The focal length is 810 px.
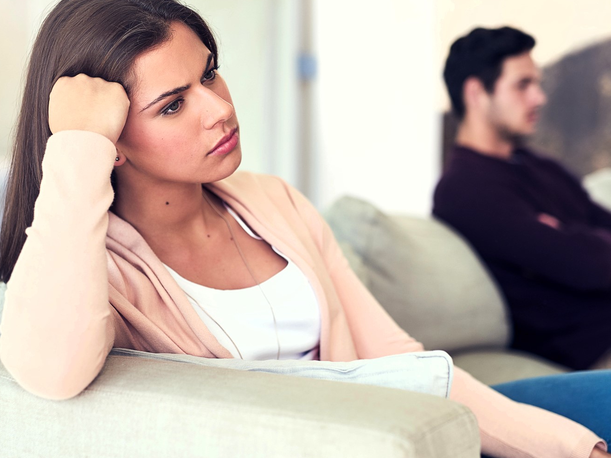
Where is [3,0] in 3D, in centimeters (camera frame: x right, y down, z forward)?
(-94, -71, 246)

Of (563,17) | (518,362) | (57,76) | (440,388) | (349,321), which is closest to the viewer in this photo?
(440,388)

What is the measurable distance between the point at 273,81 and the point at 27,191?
359cm

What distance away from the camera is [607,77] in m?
3.96

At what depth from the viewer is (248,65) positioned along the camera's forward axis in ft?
14.8

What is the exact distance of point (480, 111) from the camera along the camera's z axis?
2236mm

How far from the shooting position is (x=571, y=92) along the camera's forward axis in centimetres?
401

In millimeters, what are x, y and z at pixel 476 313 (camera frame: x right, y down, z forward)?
(417, 206, 2001)

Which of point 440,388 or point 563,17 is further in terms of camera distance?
point 563,17

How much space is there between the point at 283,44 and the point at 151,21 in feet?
11.6

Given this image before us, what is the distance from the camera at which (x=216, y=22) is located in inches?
168

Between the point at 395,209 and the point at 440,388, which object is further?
the point at 395,209

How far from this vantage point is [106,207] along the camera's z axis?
910mm

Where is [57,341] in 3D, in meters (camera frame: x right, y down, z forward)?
(-0.26, 0.12, 0.83)

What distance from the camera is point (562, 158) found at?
4070mm

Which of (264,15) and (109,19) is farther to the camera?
(264,15)

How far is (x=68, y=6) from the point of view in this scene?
1117 mm

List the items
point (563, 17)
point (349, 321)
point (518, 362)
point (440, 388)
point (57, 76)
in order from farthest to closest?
1. point (563, 17)
2. point (518, 362)
3. point (349, 321)
4. point (57, 76)
5. point (440, 388)

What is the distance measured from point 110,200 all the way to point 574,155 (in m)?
3.49

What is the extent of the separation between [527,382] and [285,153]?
333cm

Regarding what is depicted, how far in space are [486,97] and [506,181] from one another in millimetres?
269

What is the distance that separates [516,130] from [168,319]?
1415 mm

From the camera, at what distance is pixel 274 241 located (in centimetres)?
127
